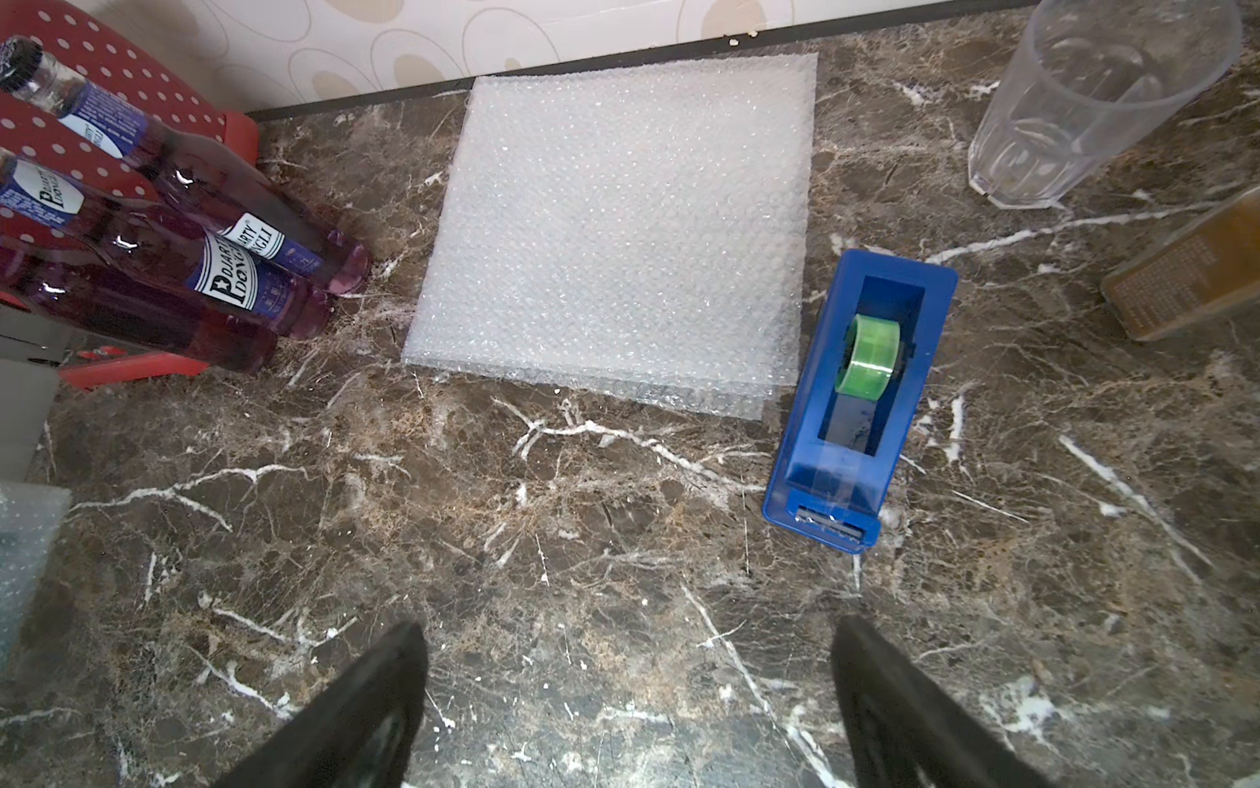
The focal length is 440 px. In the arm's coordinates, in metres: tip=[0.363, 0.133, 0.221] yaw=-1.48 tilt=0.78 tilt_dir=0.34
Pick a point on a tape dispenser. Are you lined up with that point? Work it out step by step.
Tape dispenser: pixel (860, 404)
Spot straight below the gripper: (705, 568)
Error right in the picture ≈ 0.089 m
Error up in the picture ≈ 0.082 m
Picture right, in the arm's axes = (cos(yaw), sin(yaw)) = (cos(-1.48), sin(-1.48)) = (0.091, -0.996)
Picture up, in the arm's axes = (-sin(yaw), cos(yaw)) = (0.996, 0.091)
Move = error right × picture right + error up × picture up = 0.089 × (0.091, -0.996) + 0.082 × (0.996, 0.091) = (0.090, -0.081) m
Target = tip + move = (0.363, 0.133) + (0.090, -0.081) = (0.453, 0.052) m
Distance to move = √(0.090² + (-0.081)²) = 0.121 m
Lined up (within 0.02 m)? 0.121 ≥ 0.02, so no
